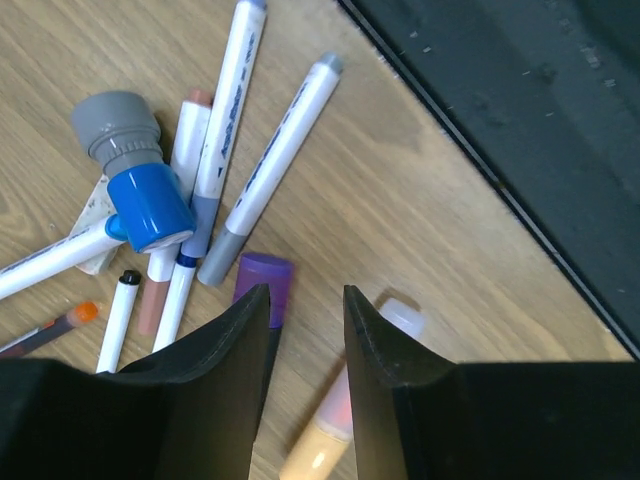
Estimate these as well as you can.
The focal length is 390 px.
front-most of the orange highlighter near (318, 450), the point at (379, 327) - The point at (379, 327)
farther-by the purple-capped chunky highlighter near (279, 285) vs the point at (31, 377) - 0.153 m
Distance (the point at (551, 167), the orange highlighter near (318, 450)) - 0.183 m
